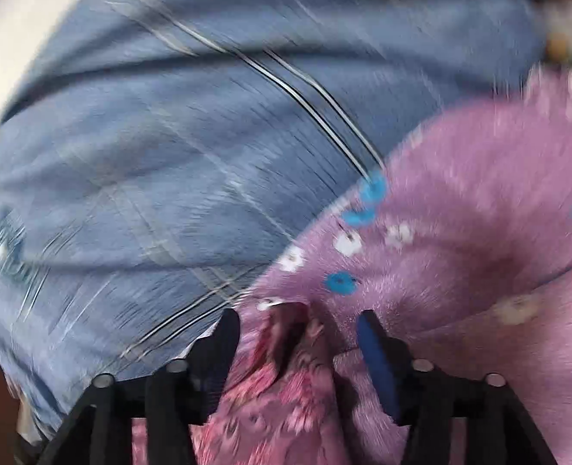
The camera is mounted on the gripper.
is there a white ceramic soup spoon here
No.
